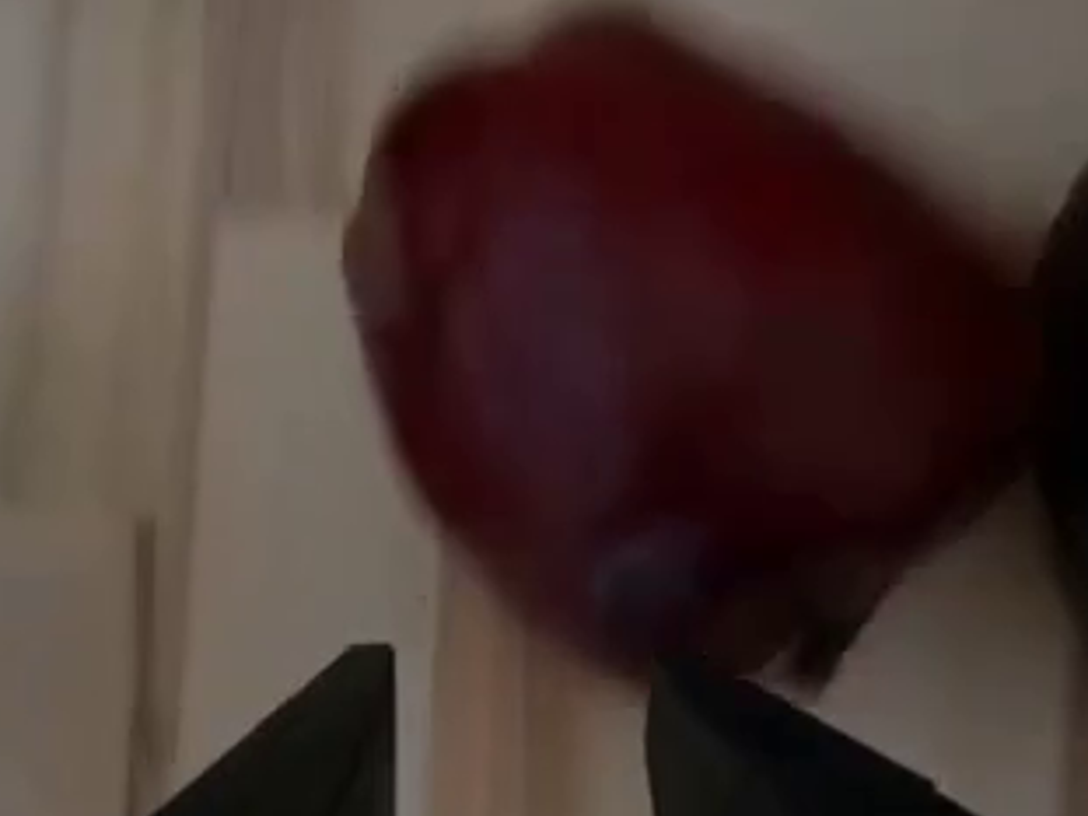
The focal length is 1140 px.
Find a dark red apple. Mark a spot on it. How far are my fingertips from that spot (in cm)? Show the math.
Where the fingertips would meet: at (540, 707), depth ≈ 11.0 cm
Dark red apple: at (694, 327), depth ≈ 12.2 cm
Ahead = object depth - fingertip depth = 12.2 - 11.0 = 1.2 cm
Right of the fingertips ≈ 1.8 cm
Down from the fingertips ≈ -3.9 cm
Straight-line distance = √(ahead² + right² + down²) = √(1.2² + 1.8² + (-3.9)²) = 4.5 cm
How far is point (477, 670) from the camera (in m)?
0.183
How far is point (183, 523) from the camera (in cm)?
19.3
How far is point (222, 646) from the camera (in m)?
0.192
